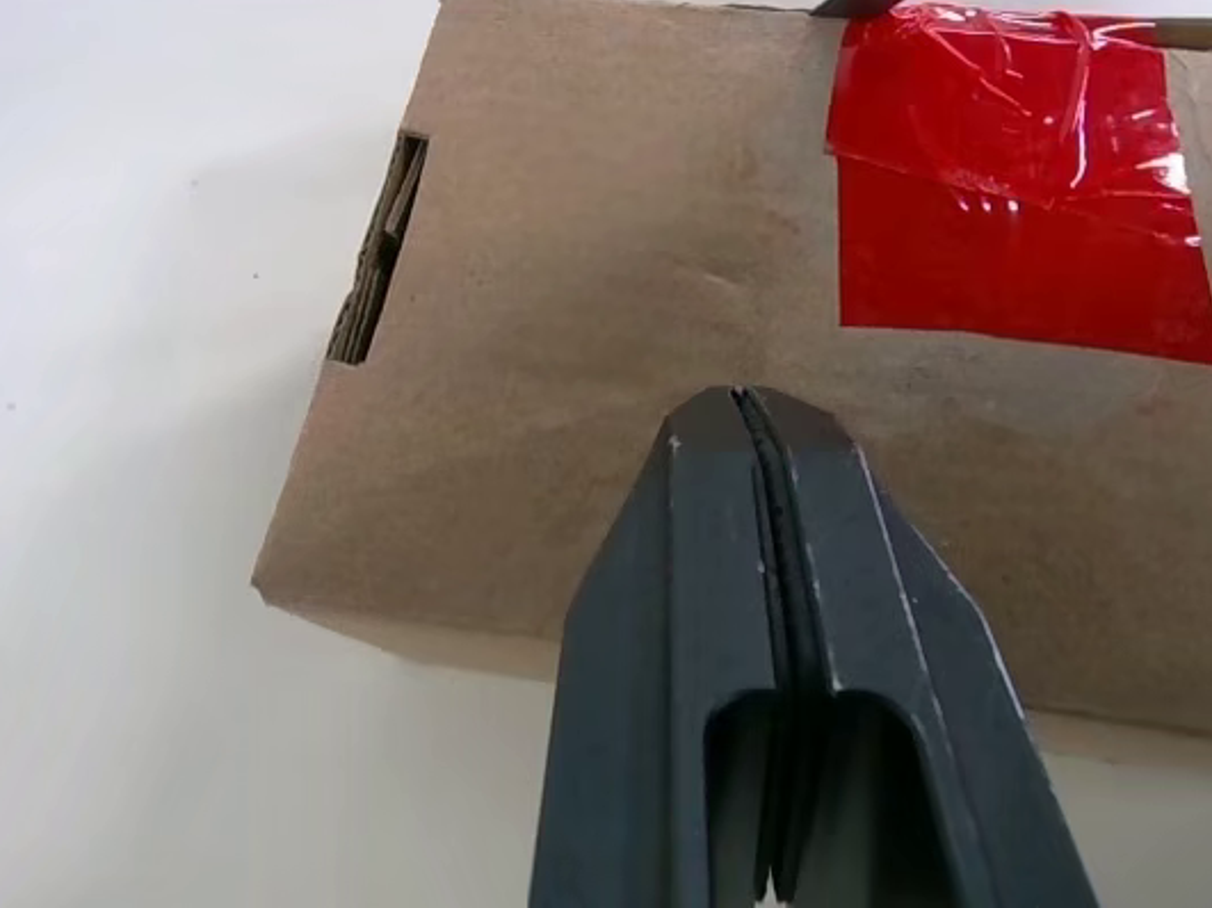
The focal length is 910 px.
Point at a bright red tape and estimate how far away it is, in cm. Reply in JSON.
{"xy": [1016, 199], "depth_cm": 11.5}
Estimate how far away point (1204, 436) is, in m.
0.100
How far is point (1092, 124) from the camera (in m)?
0.120
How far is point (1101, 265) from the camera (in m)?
0.111
